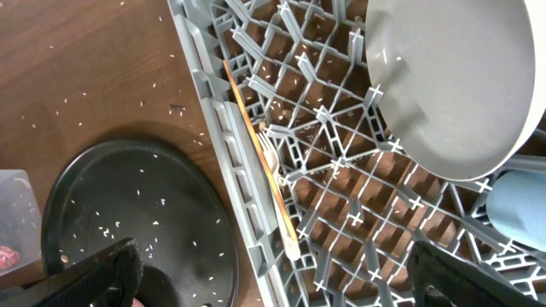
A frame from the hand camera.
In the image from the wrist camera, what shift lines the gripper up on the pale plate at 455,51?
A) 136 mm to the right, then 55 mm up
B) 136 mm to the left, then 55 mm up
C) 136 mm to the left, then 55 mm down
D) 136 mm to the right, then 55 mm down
A)
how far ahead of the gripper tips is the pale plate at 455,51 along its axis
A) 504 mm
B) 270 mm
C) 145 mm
C)
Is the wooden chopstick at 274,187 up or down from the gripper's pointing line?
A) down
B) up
A)
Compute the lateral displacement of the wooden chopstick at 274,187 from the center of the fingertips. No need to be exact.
3 mm to the right.
